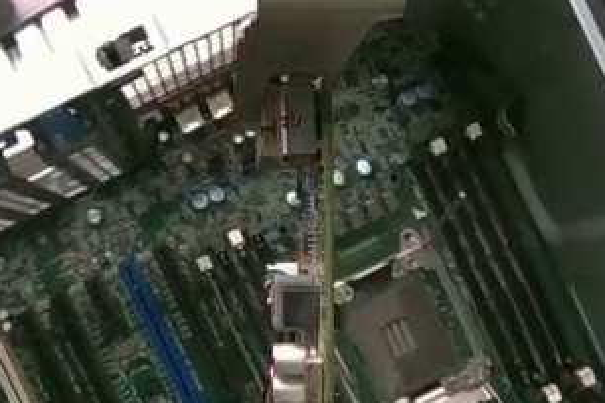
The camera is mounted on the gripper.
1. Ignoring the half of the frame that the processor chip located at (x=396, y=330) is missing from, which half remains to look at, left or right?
right
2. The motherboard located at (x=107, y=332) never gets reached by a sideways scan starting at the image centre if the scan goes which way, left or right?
right
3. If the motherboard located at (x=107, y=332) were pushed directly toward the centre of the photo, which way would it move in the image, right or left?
right
